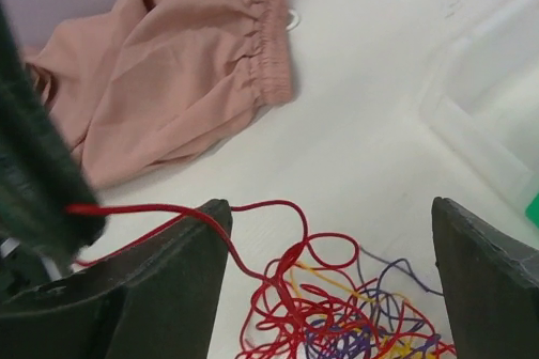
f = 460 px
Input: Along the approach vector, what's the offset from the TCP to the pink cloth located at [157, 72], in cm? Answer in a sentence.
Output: The fingertips would draw even with the pink cloth located at [157, 72] after a forward move of 28.3 cm.
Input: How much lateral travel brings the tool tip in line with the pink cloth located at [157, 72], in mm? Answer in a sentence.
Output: Seen from the wrist camera, the pink cloth located at [157, 72] is offset from the fingertips by 179 mm left.
